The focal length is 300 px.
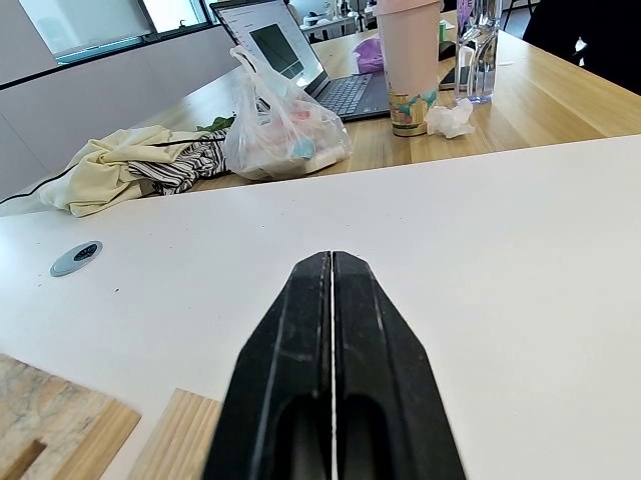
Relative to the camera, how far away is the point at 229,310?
0.806ft

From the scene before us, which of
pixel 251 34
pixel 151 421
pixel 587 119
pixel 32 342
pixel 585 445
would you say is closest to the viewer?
pixel 585 445

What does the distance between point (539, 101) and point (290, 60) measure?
1.648 feet

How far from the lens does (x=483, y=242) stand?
9.60 inches

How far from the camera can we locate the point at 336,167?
44.5 centimetres

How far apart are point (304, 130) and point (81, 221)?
1.173ft

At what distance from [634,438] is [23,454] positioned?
0.303m

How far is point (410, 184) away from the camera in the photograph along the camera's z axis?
13.19 inches

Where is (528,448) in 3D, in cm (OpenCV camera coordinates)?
(9.2, 9.0, 13.8)

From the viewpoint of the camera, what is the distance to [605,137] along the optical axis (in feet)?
1.104

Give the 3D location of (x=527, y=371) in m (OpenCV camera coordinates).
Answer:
(0.108, 0.065, 0.164)

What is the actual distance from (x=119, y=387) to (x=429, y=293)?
22.6cm

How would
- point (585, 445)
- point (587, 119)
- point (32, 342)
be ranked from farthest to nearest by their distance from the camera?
point (587, 119)
point (32, 342)
point (585, 445)

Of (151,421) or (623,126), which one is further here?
(623,126)

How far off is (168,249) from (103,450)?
0.691 feet

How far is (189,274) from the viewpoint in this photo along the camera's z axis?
0.965 feet

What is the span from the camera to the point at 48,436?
164 millimetres

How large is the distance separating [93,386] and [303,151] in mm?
337

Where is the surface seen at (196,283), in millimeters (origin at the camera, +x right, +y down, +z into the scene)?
(-120, 30, 282)

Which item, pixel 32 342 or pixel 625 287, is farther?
pixel 32 342

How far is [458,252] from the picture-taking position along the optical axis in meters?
0.241

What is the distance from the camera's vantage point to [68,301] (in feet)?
0.994

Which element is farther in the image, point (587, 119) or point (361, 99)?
point (361, 99)
